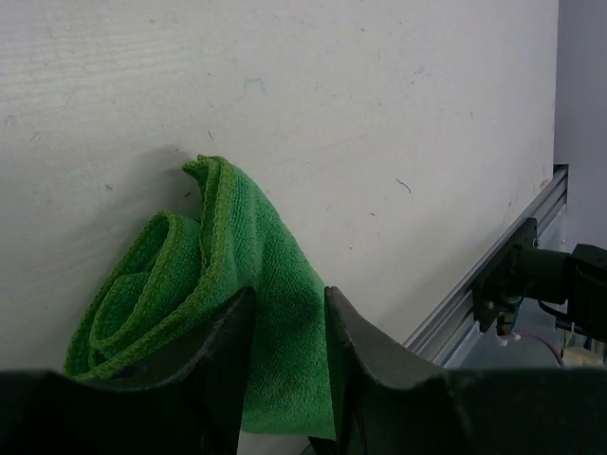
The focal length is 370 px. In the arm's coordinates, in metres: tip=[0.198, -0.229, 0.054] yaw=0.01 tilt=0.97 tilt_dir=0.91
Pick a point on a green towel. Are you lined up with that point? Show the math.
Green towel: at (186, 264)
Going straight down, the gripper lands at: (287, 290)
Error right in the picture ~ -0.038 m
Error up in the picture ~ 0.014 m
Picture right, in the arm's axes = (cos(yaw), sin(yaw)) = (cos(0.01), sin(0.01)) = (1.000, 0.010)
Picture up, in the arm's axes = (-sin(yaw), cos(yaw)) = (-0.010, 1.000)
Move = error right * picture right + error up * picture up = -0.038 * (1.000, 0.010) + 0.014 * (-0.010, 1.000) = (-0.038, 0.014) m
Target = tip + move = (0.198, -0.229) + (-0.038, 0.014) = (0.160, -0.215) m
Length of the move = sqrt((-0.038)**2 + 0.014**2) = 0.040 m
Lined up (within 0.02 m)? 0.040 >= 0.02, so no
